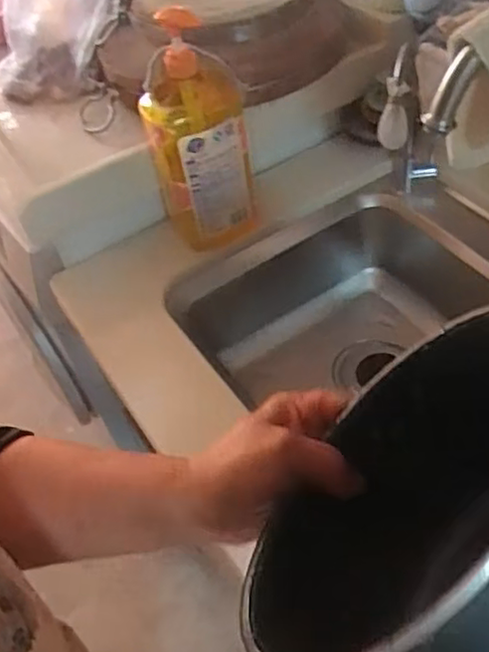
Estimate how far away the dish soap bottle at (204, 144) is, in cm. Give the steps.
Edges: (164, 7), (232, 242)
Physical size ≈ 29.0 cm
Size in the image = sqrt((232 - 164)^2 + (242 - 7)^2) = 245 px
Focal length ≈ 670 px
Distance from the camera = focal length * physical size / size in the image = 670 * 29.0 / 245 = 79.3 cm
